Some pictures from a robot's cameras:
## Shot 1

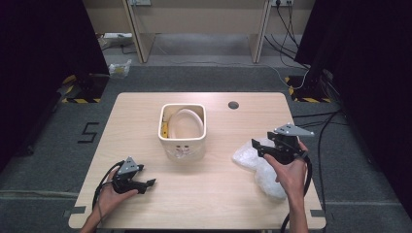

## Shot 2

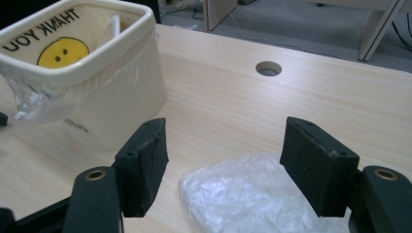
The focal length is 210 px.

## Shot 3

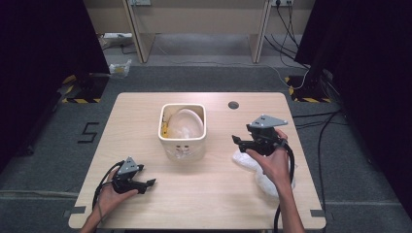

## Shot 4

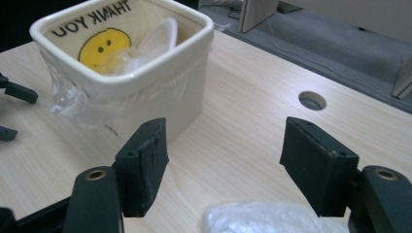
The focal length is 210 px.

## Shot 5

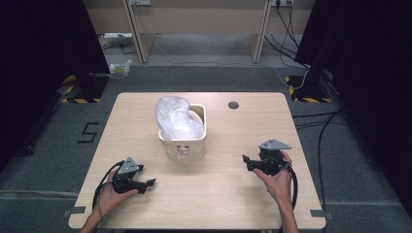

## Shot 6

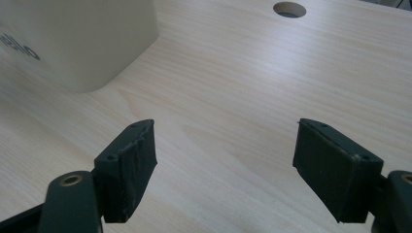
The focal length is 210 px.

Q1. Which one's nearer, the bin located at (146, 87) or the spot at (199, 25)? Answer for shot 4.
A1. bin located at (146, 87)

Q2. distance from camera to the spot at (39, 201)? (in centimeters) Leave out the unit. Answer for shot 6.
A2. 16.2

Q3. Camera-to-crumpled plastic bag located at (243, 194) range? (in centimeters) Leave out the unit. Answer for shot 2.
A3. 22.6

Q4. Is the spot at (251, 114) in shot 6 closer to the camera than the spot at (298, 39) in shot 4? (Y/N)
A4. Y.

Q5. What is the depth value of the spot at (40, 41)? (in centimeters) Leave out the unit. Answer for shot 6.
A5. 17.3

